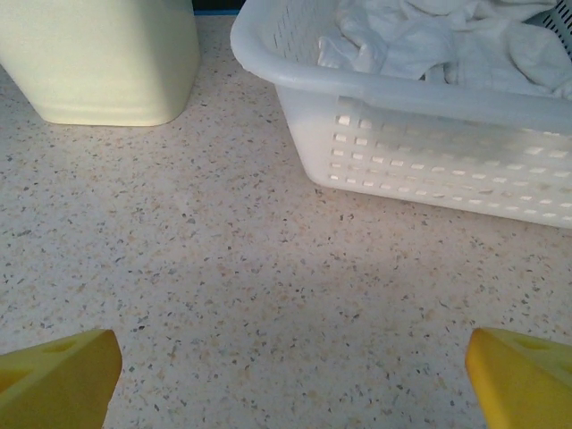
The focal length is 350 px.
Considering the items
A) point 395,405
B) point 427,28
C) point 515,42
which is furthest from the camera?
point 515,42

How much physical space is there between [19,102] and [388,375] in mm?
343

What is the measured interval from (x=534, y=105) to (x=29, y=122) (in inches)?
12.92

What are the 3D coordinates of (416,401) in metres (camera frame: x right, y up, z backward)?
(0.060, -0.085, -0.161)

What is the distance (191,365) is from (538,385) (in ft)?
0.472

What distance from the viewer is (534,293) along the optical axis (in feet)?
0.634

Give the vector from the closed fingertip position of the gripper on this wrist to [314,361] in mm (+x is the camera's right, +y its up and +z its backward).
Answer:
(12, -36, -78)

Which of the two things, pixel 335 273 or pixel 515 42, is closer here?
pixel 335 273

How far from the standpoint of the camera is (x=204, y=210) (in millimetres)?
224

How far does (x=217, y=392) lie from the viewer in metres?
0.162

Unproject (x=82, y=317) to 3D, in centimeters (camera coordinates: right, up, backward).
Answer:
(-10.7, -5.2, -18.2)

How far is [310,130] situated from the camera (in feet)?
0.592

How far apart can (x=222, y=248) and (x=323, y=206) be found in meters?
0.070

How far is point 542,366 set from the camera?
0.223ft

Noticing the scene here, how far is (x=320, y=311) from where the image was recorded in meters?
0.186

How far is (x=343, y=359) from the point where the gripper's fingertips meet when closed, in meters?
0.090

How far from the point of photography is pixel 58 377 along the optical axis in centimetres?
7.1

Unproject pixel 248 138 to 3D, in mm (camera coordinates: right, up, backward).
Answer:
(-29, 61, -265)

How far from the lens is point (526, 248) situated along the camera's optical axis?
0.210 metres

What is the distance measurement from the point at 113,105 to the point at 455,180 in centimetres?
23.1

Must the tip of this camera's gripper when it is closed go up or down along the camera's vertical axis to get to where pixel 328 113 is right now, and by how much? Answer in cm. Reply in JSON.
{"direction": "up", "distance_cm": 8.3}

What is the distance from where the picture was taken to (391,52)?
26.5 centimetres

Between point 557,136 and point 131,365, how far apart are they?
0.215 meters

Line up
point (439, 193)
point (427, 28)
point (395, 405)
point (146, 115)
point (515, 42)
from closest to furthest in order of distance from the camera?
point (395, 405) < point (439, 193) < point (146, 115) < point (427, 28) < point (515, 42)

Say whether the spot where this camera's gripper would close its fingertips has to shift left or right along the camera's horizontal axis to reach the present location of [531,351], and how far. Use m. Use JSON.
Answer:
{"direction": "right", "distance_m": 0.051}

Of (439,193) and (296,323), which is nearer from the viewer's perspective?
(296,323)

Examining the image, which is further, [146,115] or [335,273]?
[146,115]
